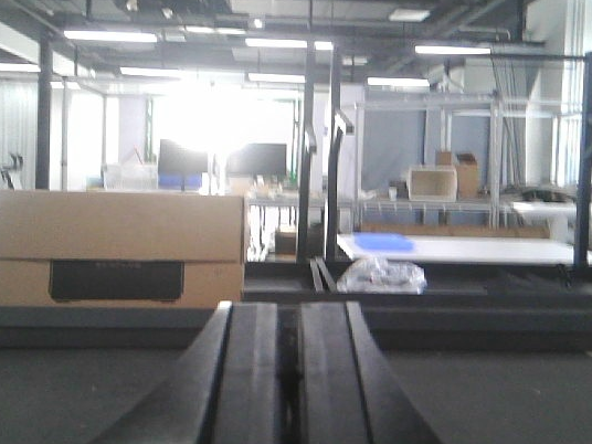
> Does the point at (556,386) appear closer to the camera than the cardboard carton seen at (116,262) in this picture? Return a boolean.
True
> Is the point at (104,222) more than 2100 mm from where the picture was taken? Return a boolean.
False
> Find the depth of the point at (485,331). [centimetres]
Approximately 110.2 cm.
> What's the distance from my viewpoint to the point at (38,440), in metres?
Approximately 0.728 m.
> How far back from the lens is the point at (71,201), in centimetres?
Approximately 106.4 cm.
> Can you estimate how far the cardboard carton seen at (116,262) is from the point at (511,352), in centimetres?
Approximately 79.1 cm.
